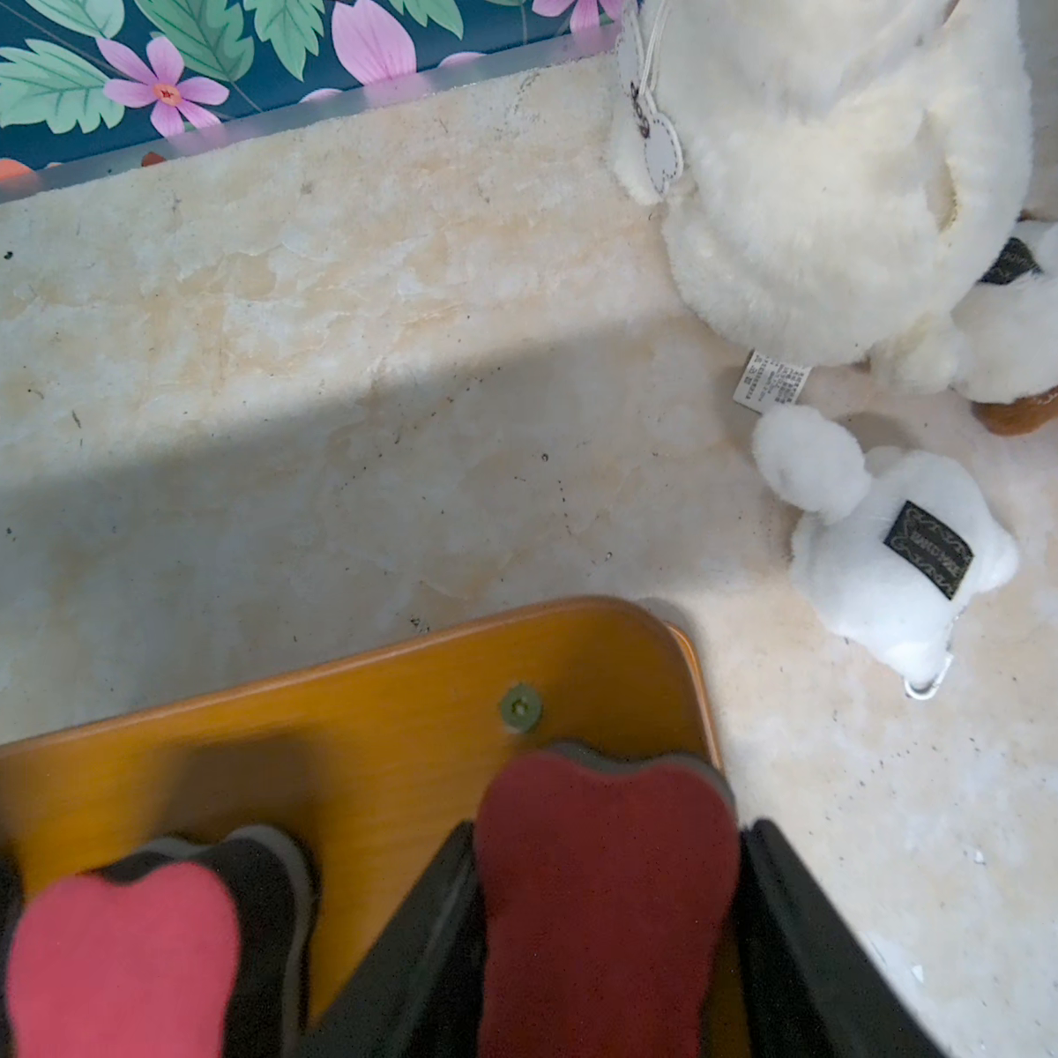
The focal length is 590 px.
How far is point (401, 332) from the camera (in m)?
0.29
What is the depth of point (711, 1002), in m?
0.08
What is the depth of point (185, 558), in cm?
28.4
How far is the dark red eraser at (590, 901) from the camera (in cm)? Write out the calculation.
Real size ≈ 3.2 cm
Opposite edges: (485, 901), (732, 901)
Size in pixels = 732 − 485 = 247 px
Depth = focal length × real size / size in pixels = 590 × 3.2 / 247 = 7.6 cm
